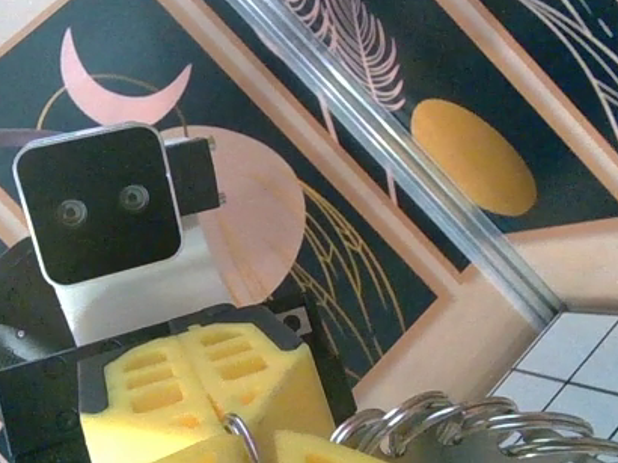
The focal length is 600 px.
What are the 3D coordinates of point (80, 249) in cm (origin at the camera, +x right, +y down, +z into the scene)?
(-6.7, 0.5, 16.9)

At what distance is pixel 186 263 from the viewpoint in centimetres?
18.5

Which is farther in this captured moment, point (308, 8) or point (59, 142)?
point (308, 8)

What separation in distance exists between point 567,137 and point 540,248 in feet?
0.70

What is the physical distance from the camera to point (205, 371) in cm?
12.9

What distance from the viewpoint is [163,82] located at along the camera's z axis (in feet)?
2.46

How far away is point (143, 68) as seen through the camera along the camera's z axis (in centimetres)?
74.5

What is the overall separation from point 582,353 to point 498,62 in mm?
336

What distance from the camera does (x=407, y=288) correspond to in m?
0.81

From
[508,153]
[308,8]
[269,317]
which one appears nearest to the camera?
[269,317]

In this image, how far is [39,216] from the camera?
163 mm

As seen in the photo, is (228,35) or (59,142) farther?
(228,35)

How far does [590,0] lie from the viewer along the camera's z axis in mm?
454

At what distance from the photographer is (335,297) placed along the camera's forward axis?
2.564 feet

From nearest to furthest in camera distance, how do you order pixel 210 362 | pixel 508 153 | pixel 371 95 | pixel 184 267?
pixel 210 362 < pixel 184 267 < pixel 508 153 < pixel 371 95

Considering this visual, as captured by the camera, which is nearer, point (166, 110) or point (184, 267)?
point (184, 267)

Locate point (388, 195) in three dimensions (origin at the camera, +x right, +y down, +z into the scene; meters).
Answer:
(0.104, -0.048, 0.810)

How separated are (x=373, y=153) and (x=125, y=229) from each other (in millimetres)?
656

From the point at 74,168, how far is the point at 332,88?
65.0cm

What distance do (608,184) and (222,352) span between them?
0.54m

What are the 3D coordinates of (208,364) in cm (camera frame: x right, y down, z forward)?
(-2.3, 3.0, 13.3)

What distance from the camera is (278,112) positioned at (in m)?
0.78

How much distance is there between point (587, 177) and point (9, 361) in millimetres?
545
